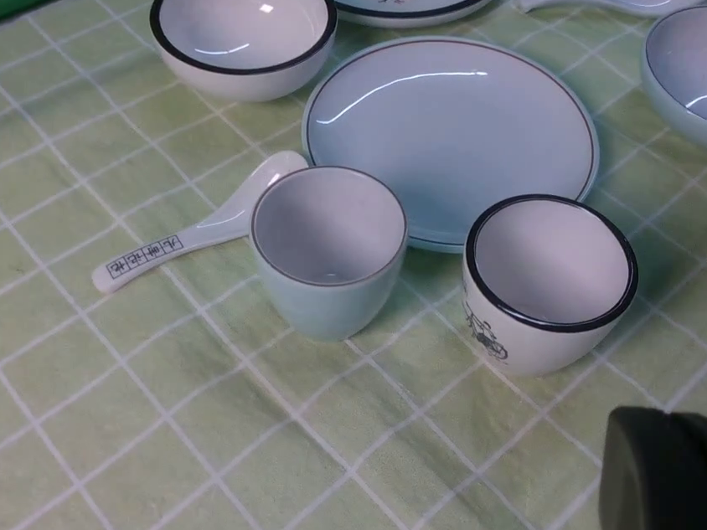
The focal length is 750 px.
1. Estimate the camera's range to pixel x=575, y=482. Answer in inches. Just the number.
14.0
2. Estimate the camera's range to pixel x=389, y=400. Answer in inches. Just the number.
14.8
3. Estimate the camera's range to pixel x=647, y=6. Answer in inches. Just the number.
22.2
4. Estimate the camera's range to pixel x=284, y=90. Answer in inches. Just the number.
18.3
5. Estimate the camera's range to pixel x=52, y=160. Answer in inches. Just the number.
18.3
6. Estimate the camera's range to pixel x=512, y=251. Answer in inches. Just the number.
14.4
